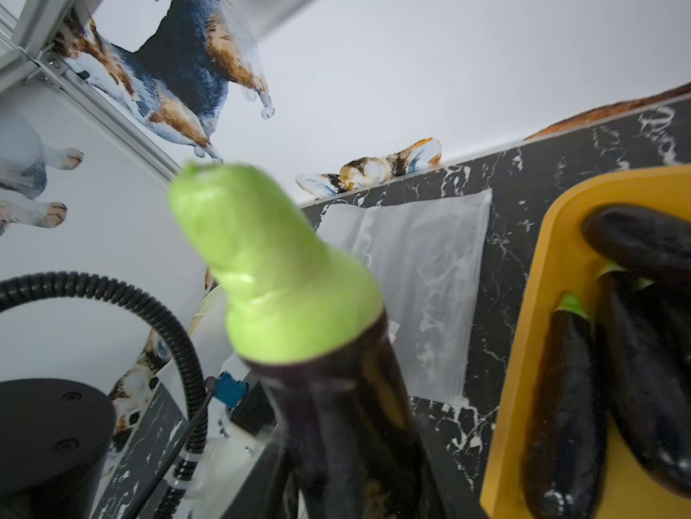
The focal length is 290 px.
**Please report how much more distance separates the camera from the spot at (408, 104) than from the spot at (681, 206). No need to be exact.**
~20cm.

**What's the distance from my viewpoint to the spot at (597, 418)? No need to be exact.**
~18cm.

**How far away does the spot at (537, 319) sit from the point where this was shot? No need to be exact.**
~21cm.

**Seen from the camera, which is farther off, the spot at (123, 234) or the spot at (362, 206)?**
The spot at (123, 234).

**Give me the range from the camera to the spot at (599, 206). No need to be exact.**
~23cm.

